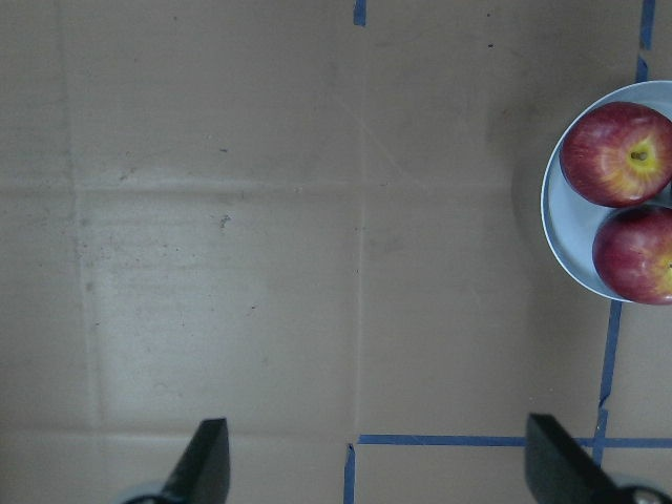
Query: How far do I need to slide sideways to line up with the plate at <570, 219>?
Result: right by 7.1 inches
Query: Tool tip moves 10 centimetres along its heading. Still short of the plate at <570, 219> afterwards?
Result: yes
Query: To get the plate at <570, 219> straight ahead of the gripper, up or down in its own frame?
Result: up
